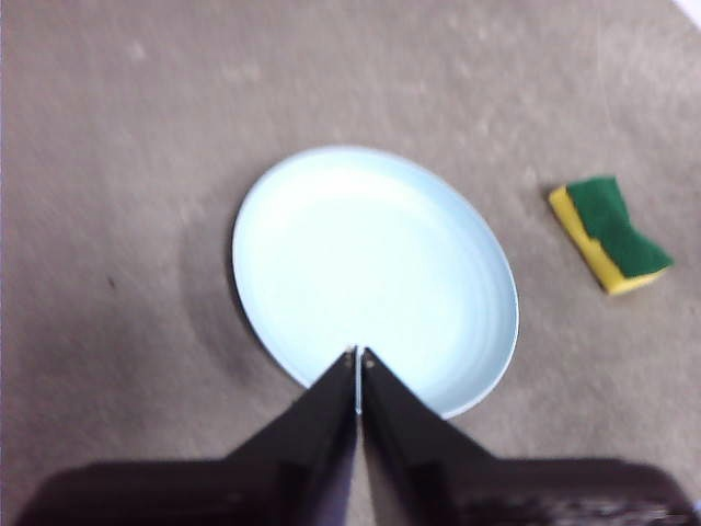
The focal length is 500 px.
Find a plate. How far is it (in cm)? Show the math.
Location: (358, 251)
Opposite edges: (232, 243), (517, 308)
Apparent size = sqrt((517 - 232)^2 + (308 - 243)^2) = 292 px
True size: about 20.6 cm
Distance = focal length * true size / apparent size = 500 * 20.6 / 292 = 35.3 cm
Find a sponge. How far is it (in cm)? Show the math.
Location: (624, 260)
Opposite edges: (576, 182), (644, 284)
Apparent size = sqrt((644 - 576)^2 + (284 - 182)^2) = 123 px
True size: about 10.3 cm
Distance = focal length * true size / apparent size = 500 * 10.3 / 123 = 41.9 cm
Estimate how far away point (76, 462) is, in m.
0.231
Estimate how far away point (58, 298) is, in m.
0.264
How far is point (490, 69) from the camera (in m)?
0.549
